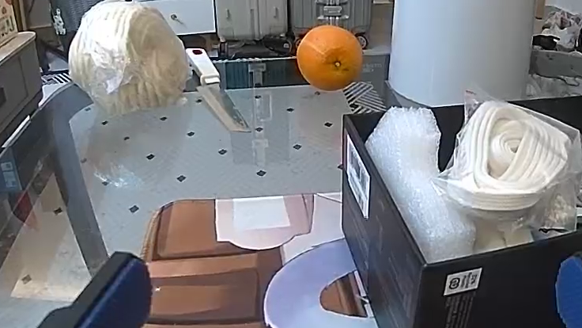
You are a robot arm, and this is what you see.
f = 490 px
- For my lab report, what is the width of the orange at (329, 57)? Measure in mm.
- That'd be about 64 mm.
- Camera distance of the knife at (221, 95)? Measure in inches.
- The knife at (221, 95) sits about 18.2 in away.
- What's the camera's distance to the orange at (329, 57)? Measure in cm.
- The depth is 44.5 cm.
